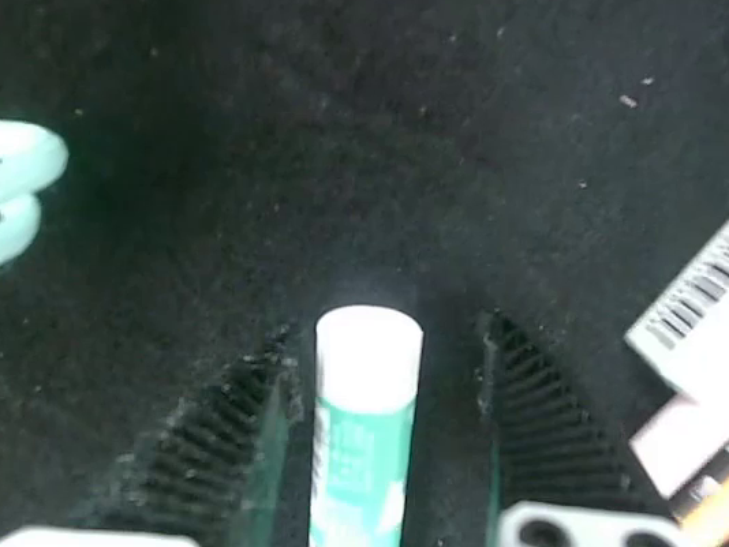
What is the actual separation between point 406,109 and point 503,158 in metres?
0.02

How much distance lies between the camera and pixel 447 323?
0.13 metres

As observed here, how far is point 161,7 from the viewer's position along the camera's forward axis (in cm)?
10.7

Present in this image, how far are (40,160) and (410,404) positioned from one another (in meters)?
0.08

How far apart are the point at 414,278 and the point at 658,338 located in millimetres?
52

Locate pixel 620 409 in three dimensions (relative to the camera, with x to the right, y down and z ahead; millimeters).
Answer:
(57, 30, 139)

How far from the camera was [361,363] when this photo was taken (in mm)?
112

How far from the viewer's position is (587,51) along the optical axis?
0.11m

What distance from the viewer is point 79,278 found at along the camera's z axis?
0.410 ft

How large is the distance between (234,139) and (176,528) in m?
0.07

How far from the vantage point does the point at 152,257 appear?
0.12 metres

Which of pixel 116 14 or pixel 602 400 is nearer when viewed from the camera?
pixel 116 14

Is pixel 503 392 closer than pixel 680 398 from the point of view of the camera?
Yes

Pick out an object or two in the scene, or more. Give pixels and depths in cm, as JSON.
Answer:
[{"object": "tube", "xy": [366, 403], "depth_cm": 11.4}]

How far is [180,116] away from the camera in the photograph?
4.49 inches

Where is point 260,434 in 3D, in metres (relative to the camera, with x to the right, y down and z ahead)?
(-0.017, 0.026, 0.100)

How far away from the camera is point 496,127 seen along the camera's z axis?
4.58 inches
